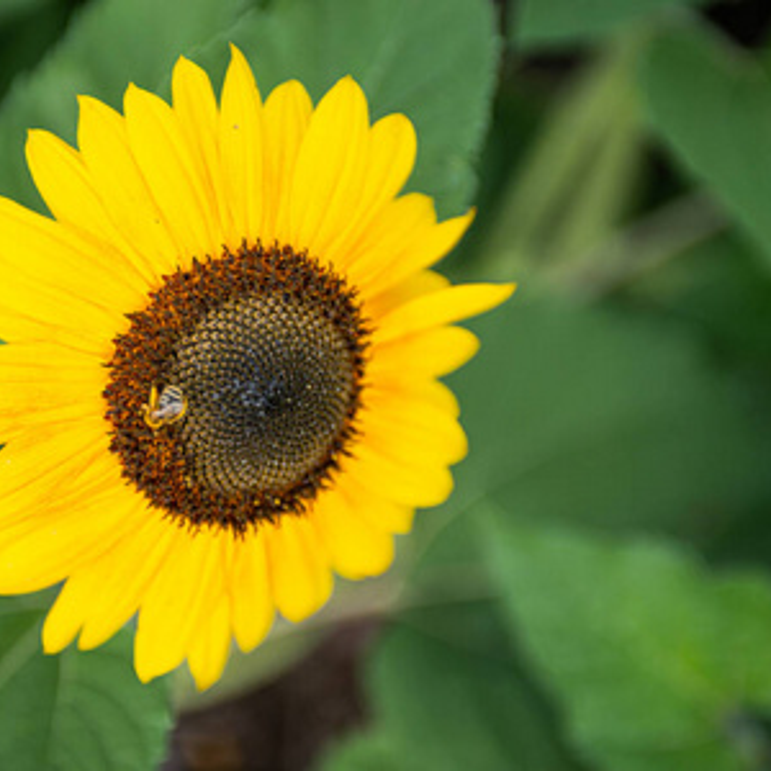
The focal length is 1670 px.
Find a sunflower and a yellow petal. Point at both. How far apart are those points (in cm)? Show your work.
Sunflower: pixel (194, 368), depth ≈ 38.2 cm
Yellow petal: pixel (16, 484), depth ≈ 36.4 cm
Difference in the image plane ≈ 4.5 cm
Depth difference = 38.2 - 36.4 = 1.8 cm
Total distance = sqrt(difference in the image plane^2 + depth difference^2) = sqrt(4.5^2 + 1.8^2) = 4.8 cm
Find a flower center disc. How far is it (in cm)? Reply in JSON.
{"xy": [237, 386], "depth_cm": 38.0}
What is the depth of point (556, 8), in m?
0.49
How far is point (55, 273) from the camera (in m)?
0.36
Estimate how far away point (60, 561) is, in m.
0.37
